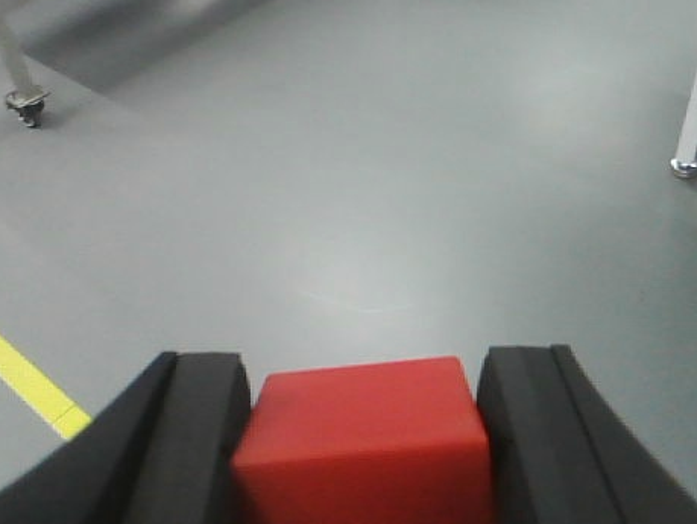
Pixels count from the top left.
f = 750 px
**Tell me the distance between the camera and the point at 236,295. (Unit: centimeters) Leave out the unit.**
153

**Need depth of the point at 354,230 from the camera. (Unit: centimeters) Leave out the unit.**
164

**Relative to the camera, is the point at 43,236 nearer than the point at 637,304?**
no

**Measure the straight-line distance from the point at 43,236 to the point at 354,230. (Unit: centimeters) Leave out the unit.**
70

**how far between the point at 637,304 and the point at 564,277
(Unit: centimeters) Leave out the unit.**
15

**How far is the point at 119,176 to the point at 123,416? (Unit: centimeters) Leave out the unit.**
183

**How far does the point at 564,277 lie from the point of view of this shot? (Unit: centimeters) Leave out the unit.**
150

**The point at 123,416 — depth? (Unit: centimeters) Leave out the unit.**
10

